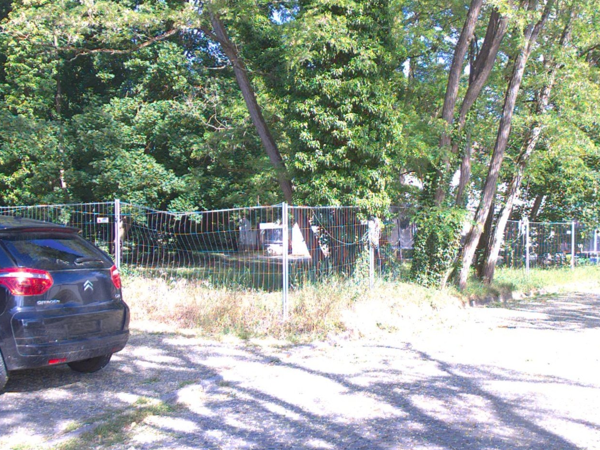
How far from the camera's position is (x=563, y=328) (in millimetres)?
13552

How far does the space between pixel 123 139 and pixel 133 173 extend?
57.7 inches

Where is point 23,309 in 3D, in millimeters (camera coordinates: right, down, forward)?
(-2544, 737, 7189)

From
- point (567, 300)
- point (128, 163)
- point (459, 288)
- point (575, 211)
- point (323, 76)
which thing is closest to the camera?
point (323, 76)

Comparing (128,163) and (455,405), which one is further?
(128,163)

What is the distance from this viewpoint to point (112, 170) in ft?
100

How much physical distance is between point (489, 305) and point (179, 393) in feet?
41.0

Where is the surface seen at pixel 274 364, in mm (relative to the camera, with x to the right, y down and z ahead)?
(-326, 1697, 9919)

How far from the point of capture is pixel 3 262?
7.41 m

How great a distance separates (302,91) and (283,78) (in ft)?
1.93

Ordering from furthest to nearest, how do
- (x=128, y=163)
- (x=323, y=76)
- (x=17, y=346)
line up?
(x=128, y=163) > (x=323, y=76) > (x=17, y=346)

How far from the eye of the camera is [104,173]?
32131 mm

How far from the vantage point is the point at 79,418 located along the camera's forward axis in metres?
6.70

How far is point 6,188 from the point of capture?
32522mm

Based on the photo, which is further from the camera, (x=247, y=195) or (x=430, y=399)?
(x=247, y=195)

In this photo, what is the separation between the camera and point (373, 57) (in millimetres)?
13384

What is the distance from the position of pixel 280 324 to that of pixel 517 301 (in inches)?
375

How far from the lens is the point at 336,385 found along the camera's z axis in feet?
26.7

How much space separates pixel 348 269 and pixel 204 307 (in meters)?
4.51

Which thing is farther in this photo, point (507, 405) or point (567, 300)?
point (567, 300)

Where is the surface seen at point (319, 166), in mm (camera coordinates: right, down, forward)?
(378, -1082, 15173)

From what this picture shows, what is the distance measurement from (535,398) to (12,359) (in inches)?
197

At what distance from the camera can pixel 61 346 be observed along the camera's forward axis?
7.27 meters
